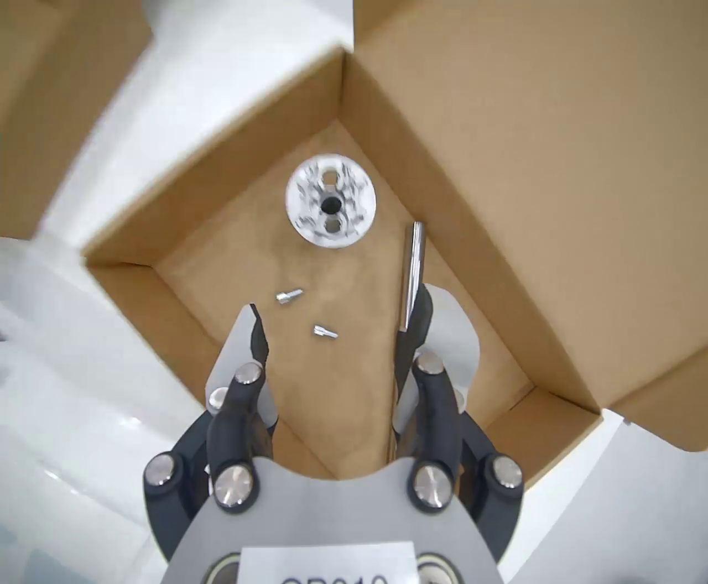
How far does the spot at pixel [476, 401] lie from the point of view of this shot (cm)? -> The photo places the spot at pixel [476, 401] at a depth of 25.1 cm.
How far does the spot at pixel [331, 393] lie from the point of view of this shot (cm)? -> The photo places the spot at pixel [331, 393] at a depth of 23.9 cm.
How far does the spot at pixel [72, 428] lie from the point of view of this shot (cm)? -> The photo places the spot at pixel [72, 428] at a depth of 22.9 cm.
How far does the spot at pixel [371, 207] lie from the point of view of this shot (cm)? -> The photo places the spot at pixel [371, 207] at a depth of 17.6 cm.
